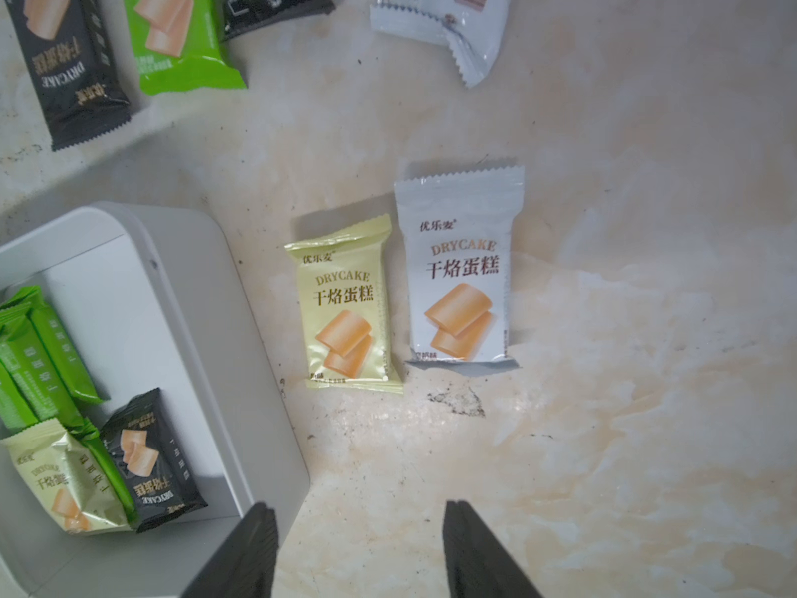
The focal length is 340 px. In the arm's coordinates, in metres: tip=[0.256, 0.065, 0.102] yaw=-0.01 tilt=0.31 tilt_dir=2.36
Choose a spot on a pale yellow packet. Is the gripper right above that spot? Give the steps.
Pale yellow packet: pixel (340, 275)
Where the gripper would land: (400, 376)
Gap right in the image ≈ -0.030 m
Gap up in the image ≈ 0.049 m
Image right, in the arm's axes = (cos(yaw), sin(yaw)) = (cos(-0.01), sin(-0.01)) = (1.000, -0.010)
Image up, in the arm's axes = (-sin(yaw), cos(yaw)) = (0.010, 1.000)
Move = gap right × image right + gap up × image up = -0.030 × (1.000, -0.010) + 0.049 × (0.010, 1.000) = (-0.030, 0.049) m
Target = tip + move = (0.256, 0.065) + (-0.030, 0.049) = (0.226, 0.114) m
Distance to move = √((-0.030)² + 0.049²) = 0.057 m
Lined up (within 0.02 m)? 0.057 ≥ 0.02, so no
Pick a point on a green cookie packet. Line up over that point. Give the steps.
Green cookie packet: pixel (174, 28)
Where the gripper would land: (400, 376)
Gap right in the image ≈ -0.107 m
Gap up in the image ≈ 0.151 m
Image right, in the arm's axes = (cos(yaw), sin(yaw)) = (cos(-0.01), sin(-0.01)) = (1.000, -0.010)
Image up, in the arm's axes = (-sin(yaw), cos(yaw)) = (0.010, 1.000)
Move = gap right × image right + gap up × image up = -0.107 × (1.000, -0.010) + 0.151 × (0.010, 1.000) = (-0.105, 0.152) m
Target = tip + move = (0.256, 0.065) + (-0.105, 0.152) = (0.151, 0.217) m
Distance to move = √((-0.105)² + 0.152²) = 0.185 m
Lined up before the move (within 0.02 m)? 0.185 ≥ 0.02, so no
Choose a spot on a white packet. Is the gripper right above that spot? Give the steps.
White packet: pixel (460, 210)
Where the gripper would land: (400, 376)
Gap right in the image ≈ 0.023 m
Gap up in the image ≈ 0.077 m
Image right, in the arm's axes = (cos(yaw), sin(yaw)) = (cos(-0.01), sin(-0.01)) = (1.000, -0.010)
Image up, in the arm's axes = (-sin(yaw), cos(yaw)) = (0.010, 1.000)
Move = gap right × image right + gap up × image up = 0.023 × (1.000, -0.010) + 0.077 × (0.010, 1.000) = (0.024, 0.077) m
Target = tip + move = (0.256, 0.065) + (0.024, 0.077) = (0.280, 0.142) m
Distance to move = √(0.024² + 0.077²) = 0.081 m
Lined up (within 0.02 m)? 0.081 ≥ 0.02, so no
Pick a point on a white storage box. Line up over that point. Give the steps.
White storage box: pixel (141, 327)
Where the gripper would land: (400, 376)
Gap right in the image ≈ -0.163 m
Gap up in the image ≈ 0.012 m
Image right, in the arm's axes = (cos(yaw), sin(yaw)) = (cos(-0.01), sin(-0.01)) = (1.000, -0.010)
Image up, in the arm's axes = (-sin(yaw), cos(yaw)) = (0.010, 1.000)
Move = gap right × image right + gap up × image up = -0.163 × (1.000, -0.010) + 0.012 × (0.010, 1.000) = (-0.163, 0.014) m
Target = tip + move = (0.256, 0.065) + (-0.163, 0.014) = (0.093, 0.079) m
Distance to move = √((-0.163)² + 0.014²) = 0.164 m
Lined up before the move (within 0.02 m)? 0.164 ≥ 0.02, so no
